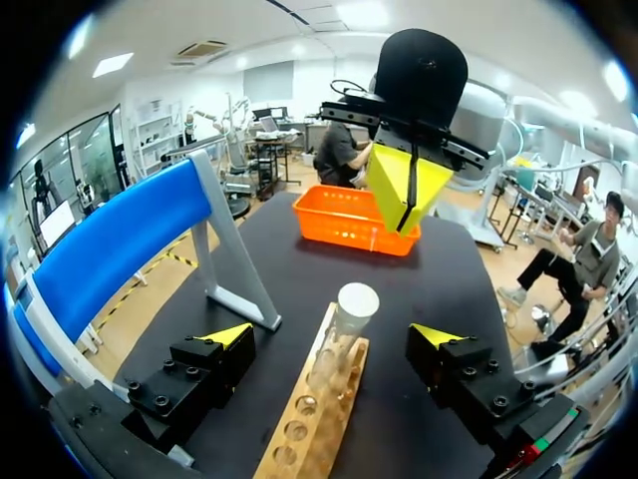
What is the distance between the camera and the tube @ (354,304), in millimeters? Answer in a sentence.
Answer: The camera sees the tube @ (354,304) at a depth of 102 millimeters.
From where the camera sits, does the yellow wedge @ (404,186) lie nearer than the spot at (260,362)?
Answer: Yes
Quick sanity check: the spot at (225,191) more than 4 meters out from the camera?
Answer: No
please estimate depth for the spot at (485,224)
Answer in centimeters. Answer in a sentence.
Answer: Seen from the camera, the spot at (485,224) lies at a depth of 207 centimeters.
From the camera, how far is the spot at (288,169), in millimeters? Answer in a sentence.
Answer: The range from the camera to the spot at (288,169) is 3442 millimeters.
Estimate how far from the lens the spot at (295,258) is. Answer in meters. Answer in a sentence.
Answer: In this image, the depth of the spot at (295,258) is roughly 0.46 meters.
